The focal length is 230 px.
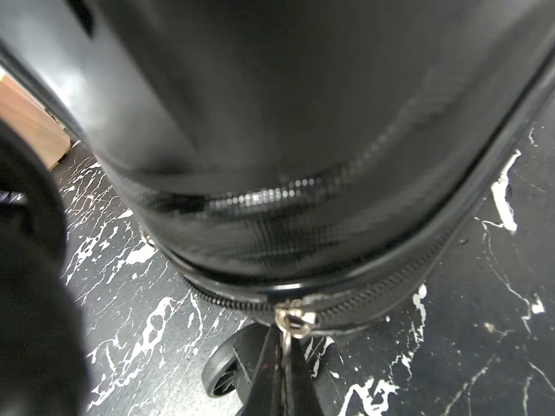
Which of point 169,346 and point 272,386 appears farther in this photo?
point 169,346

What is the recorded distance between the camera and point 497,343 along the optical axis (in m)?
0.13

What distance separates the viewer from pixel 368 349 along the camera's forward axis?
15.0cm

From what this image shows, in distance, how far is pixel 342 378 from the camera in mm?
147

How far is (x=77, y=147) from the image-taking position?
1.517 feet

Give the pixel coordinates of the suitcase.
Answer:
(285, 107)

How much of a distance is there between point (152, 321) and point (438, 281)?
0.24 metres

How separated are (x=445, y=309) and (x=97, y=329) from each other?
0.30 m

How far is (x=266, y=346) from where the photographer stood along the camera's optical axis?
0.07 meters

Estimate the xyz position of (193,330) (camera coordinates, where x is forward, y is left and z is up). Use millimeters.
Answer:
(198, 70, -96)

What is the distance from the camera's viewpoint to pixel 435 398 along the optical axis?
0.13m

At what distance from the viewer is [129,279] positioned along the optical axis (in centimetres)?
25.0

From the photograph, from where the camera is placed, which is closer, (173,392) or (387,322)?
(387,322)

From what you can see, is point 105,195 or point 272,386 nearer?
point 272,386

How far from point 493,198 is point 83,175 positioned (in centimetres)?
53.8

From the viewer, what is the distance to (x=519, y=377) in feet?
0.40

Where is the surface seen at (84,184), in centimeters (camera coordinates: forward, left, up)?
(38.3, 30.7, 3.5)

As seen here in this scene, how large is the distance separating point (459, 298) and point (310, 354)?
105mm
